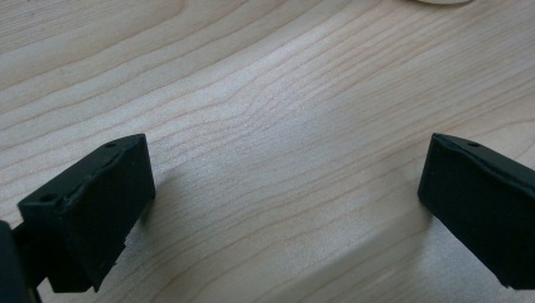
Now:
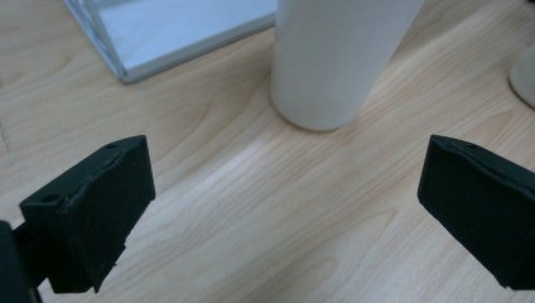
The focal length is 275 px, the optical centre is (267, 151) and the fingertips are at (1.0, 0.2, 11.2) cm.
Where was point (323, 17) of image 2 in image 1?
out of view
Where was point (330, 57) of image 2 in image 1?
out of view
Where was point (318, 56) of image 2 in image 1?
out of view
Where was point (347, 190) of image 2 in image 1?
[476, 84]
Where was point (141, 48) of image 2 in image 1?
out of view
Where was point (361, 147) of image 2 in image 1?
[499, 31]
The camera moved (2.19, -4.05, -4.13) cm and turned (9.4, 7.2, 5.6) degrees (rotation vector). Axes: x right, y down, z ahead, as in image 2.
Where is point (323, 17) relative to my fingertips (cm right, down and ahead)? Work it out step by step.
In image 1: out of view, so can't triangulate
Estimated depth ≈ 12.5 cm
Right of the camera = (x - centre x) * depth / focal length = (323 - 267) * 12.5 / 275 = 2.5 cm
Down from the camera = (y - centre y) * depth / focal length = (17 - 151) * 12.5 / 275 = -6.1 cm
Offset = (right, down, depth) - fingertips = (2.5, -6.1, 12.5) - (1.0, 0.2, 11.2) = (1.5, -6.3, 1.3) cm
Between the fingers? no
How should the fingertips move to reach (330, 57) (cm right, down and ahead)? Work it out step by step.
In image 1: out of view, so can't triangulate
Estimated depth ≈ 14.0 cm
Right of the camera = (x - centre x) * depth / focal length = (330 - 267) * 14.0 / 275 = 3.2 cm
Down from the camera = (y - centre y) * depth / focal length = (57 - 151) * 14.0 / 275 = -4.8 cm
Offset = (right, down, depth) - fingertips = (3.2, -4.8, 14.0) - (1.0, 0.2, 11.2) = (2.2, -5.0, 2.8) cm
Between the fingers? no
